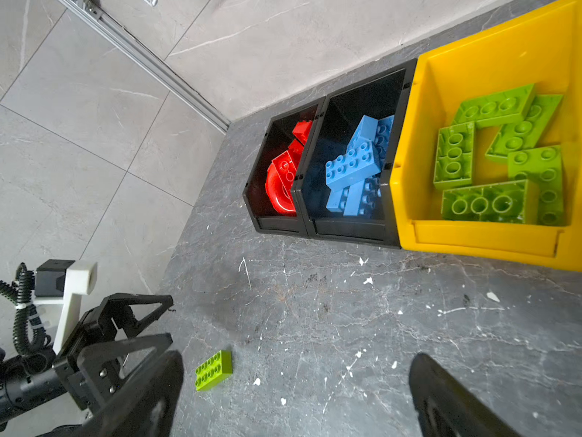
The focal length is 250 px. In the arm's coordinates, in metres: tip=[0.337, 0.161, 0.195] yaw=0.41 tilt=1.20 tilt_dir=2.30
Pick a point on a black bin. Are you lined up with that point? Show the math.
Black bin: at (349, 232)
Spot straight below the gripper: (428, 387)
Gap right in the picture ≈ -0.033 m
Gap up in the picture ≈ 0.141 m
Picture right, in the arm's axes = (cos(yaw), sin(yaw)) = (cos(0.41), sin(0.41)) = (0.917, 0.399)
Picture up, in the arm's axes = (-sin(yaw), cos(yaw)) = (-0.399, 0.917)
Move = gap right * picture right + gap up * picture up = -0.033 * (0.917, 0.399) + 0.141 * (-0.399, 0.917) = (-0.087, 0.116) m
Target = tip + move = (0.337, 0.161) + (-0.087, 0.116) = (0.250, 0.277) m
Length of the move = sqrt((-0.087)^2 + 0.116^2) = 0.145 m
Lined up (within 0.02 m)? 0.145 >= 0.02, so no
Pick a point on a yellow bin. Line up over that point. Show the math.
Yellow bin: at (475, 239)
Spot straight below the gripper: (428, 387)
Gap right in the picture ≈ 0.075 m
Gap up in the picture ≈ 0.087 m
Picture right, in the arm's axes = (cos(yaw), sin(yaw)) = (cos(0.41), sin(0.41)) = (0.917, 0.399)
Picture up, in the arm's axes = (-sin(yaw), cos(yaw)) = (-0.399, 0.917)
Move = gap right * picture right + gap up * picture up = 0.075 * (0.917, 0.399) + 0.087 * (-0.399, 0.917) = (0.034, 0.110) m
Target = tip + move = (0.337, 0.161) + (0.034, 0.110) = (0.371, 0.271) m
Length of the move = sqrt(0.034^2 + 0.110^2) = 0.115 m
Already lined up (within 0.02 m)? 0.115 >= 0.02, so no
